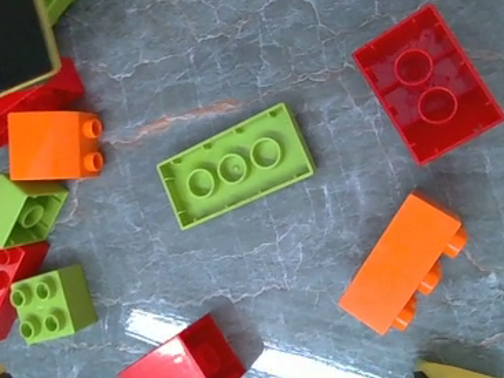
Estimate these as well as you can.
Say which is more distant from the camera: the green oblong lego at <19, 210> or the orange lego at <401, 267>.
I think the green oblong lego.
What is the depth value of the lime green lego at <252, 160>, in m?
Depth: 0.223 metres.
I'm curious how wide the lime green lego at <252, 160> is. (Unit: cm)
Around 3.2 centimetres across.
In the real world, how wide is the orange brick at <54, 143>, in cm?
About 4.1 centimetres.
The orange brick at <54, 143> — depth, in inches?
Depth: 9.8 inches.
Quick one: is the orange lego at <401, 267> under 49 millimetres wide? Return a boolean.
True
